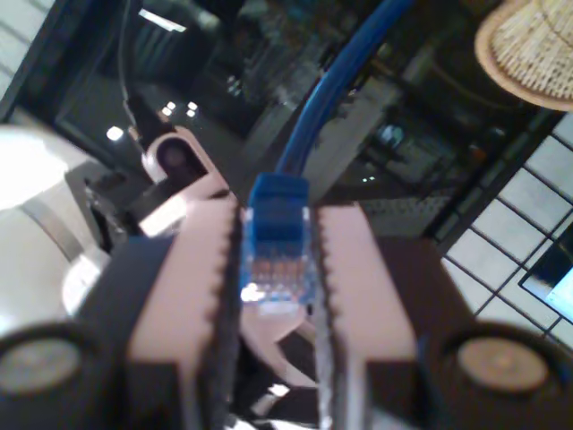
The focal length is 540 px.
What is the distance between the camera and pixel x=547, y=89 in feet? Leave out the unit. Answer: 6.5
What is the distance between the camera and pixel x=214, y=86 in feet? Leave out the unit. Answer: 8.3
What is the distance between the camera and pixel x=370, y=116 in feet? Leave out the unit. Answer: 8.6
